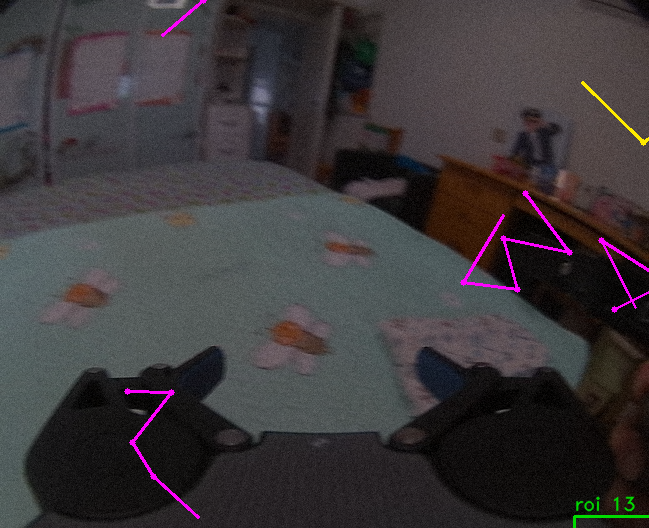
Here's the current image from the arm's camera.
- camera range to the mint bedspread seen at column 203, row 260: 21.1 inches
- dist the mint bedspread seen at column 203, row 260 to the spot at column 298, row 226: 11.0 inches
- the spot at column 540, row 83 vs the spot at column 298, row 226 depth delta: 12.9 inches
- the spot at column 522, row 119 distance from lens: 48.9 inches
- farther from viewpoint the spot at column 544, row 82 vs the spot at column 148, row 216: the spot at column 544, row 82
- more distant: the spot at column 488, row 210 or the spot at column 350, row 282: the spot at column 488, row 210
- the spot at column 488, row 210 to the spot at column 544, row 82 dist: 36.3 inches
